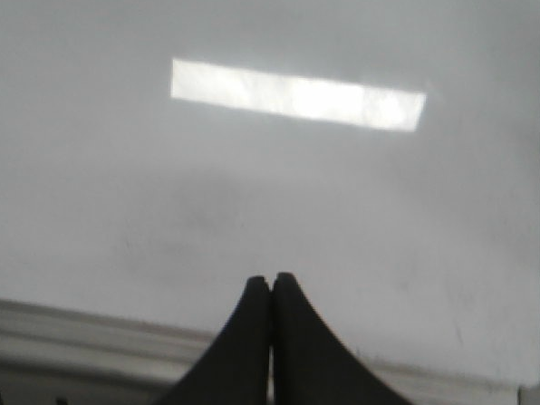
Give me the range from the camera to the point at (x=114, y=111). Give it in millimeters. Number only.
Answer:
187
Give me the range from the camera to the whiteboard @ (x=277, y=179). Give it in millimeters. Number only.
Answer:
189
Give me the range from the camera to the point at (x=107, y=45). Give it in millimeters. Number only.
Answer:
190
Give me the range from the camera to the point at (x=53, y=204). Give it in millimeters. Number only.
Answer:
180
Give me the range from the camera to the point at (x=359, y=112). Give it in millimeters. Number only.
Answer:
199
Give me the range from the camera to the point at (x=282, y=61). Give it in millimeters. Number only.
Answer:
196
